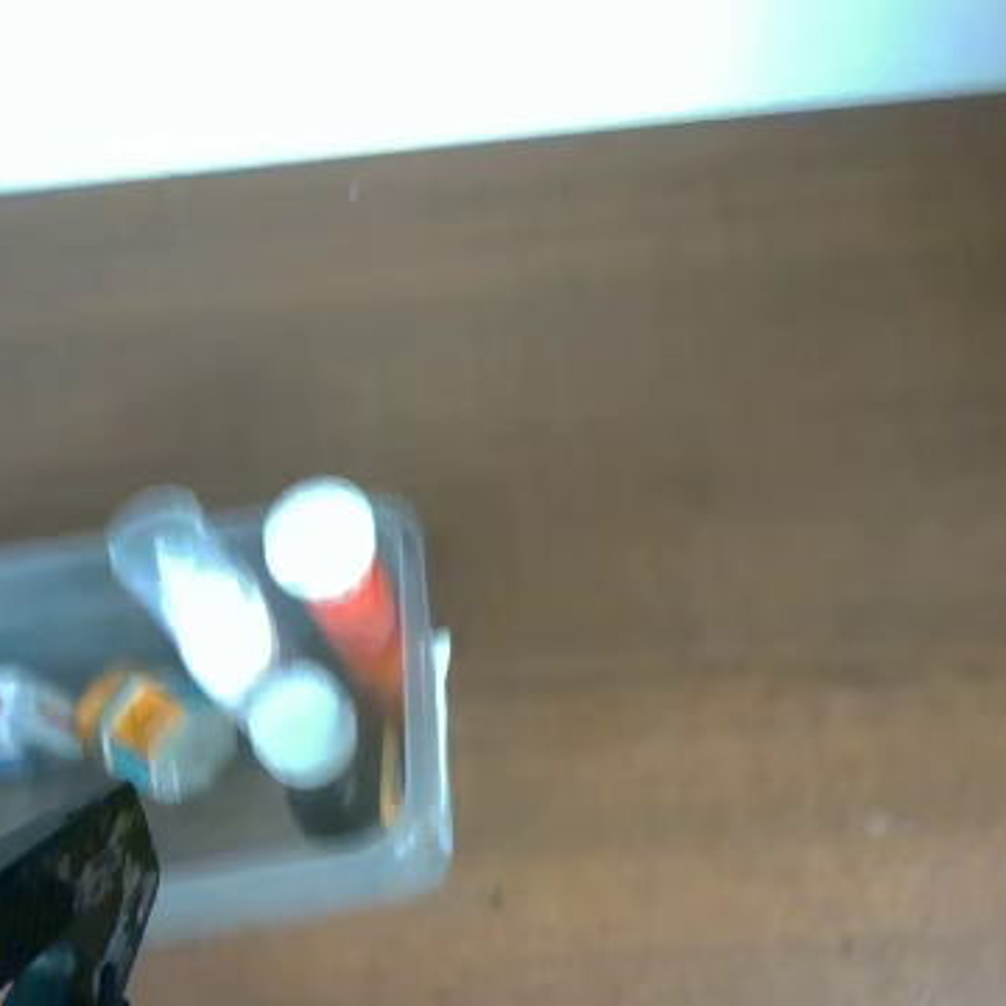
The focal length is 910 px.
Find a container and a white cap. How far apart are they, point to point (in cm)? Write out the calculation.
Container: pixel (26, 604), depth ≈ 34.9 cm
White cap: pixel (319, 518), depth ≈ 28.8 cm
Gap across the image ≈ 13.7 cm
Depth gap = 34.9 − 28.8 = 6.1 cm
Straight-line distance = √(gap across the image² + depth gap²) = √(13.7² + 6.1²) = 15.0 cm
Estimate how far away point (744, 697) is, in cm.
39.3
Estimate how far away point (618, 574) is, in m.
0.431
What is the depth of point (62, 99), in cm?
59.3
